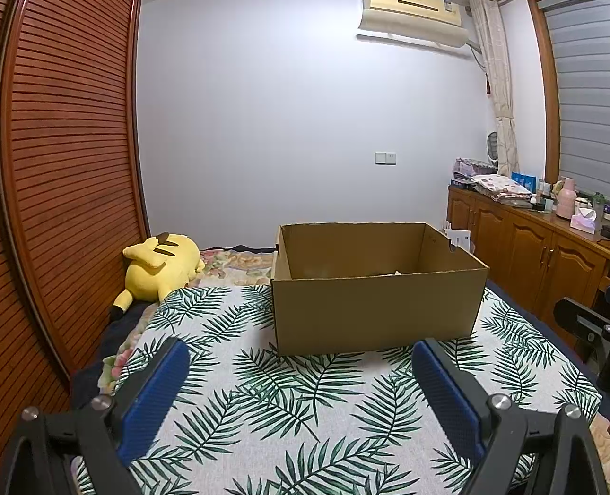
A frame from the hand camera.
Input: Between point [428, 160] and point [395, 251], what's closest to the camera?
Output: The nearer one is point [395, 251].
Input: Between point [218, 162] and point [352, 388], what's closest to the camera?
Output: The nearer one is point [352, 388].
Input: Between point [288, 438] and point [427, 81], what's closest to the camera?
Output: The nearer one is point [288, 438].
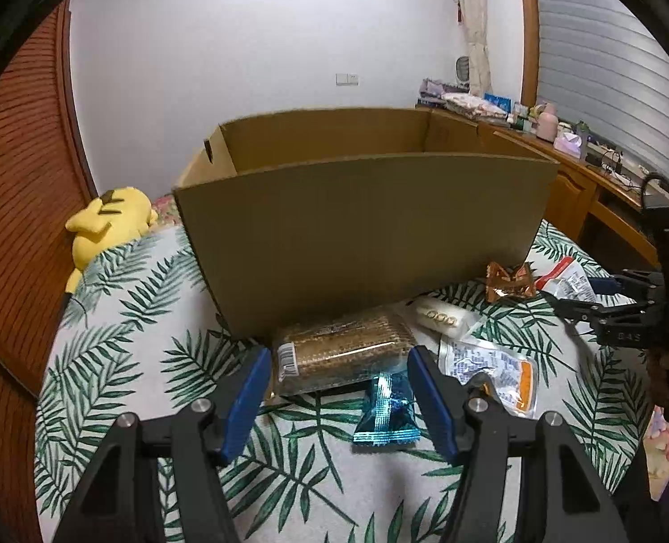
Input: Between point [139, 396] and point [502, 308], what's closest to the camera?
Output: The nearer one is point [139, 396].
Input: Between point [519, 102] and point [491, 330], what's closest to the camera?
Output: The nearer one is point [491, 330].
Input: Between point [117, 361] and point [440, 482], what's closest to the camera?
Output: The nearer one is point [440, 482].
